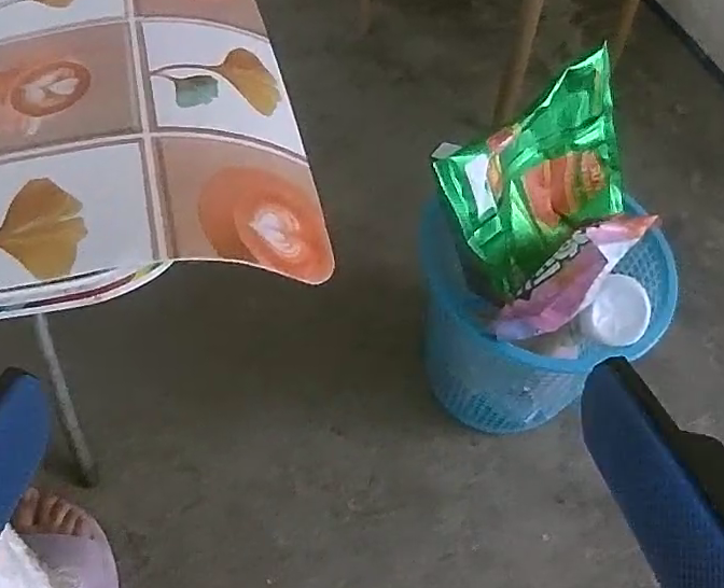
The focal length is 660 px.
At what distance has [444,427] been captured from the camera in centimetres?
71.5

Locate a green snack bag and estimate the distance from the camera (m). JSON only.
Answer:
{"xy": [544, 179], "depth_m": 0.565}

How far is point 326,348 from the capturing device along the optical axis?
0.760 meters

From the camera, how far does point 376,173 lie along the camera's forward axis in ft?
3.060

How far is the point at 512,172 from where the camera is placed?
495mm

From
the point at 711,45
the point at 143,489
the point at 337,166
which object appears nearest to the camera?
the point at 143,489

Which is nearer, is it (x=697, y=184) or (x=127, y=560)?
(x=127, y=560)

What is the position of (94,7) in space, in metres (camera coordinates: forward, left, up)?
(0.312, 0.144, 0.152)

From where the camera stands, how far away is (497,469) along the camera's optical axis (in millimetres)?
692

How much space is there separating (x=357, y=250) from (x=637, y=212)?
1.191 ft

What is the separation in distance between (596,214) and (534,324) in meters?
0.156

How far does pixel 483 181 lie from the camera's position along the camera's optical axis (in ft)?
1.484

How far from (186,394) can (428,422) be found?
0.264 m

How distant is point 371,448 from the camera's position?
0.694 metres

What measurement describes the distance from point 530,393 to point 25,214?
19.66 inches

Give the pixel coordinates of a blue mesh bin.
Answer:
[490, 373]

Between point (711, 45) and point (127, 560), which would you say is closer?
point (127, 560)

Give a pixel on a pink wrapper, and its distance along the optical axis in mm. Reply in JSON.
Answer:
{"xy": [576, 276], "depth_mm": 458}

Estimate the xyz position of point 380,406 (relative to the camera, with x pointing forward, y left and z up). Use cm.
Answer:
(72.5, -2.1, -12.4)

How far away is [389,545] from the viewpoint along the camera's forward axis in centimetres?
63.6
